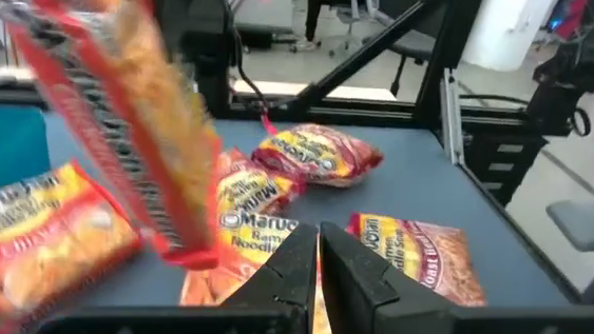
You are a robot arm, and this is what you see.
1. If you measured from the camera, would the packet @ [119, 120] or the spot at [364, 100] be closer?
The packet @ [119, 120].
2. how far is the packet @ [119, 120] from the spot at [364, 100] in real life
56.9 centimetres.
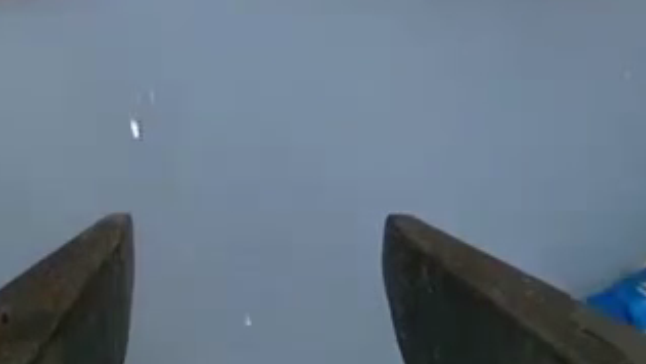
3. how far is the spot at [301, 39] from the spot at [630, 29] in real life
11.5 centimetres.
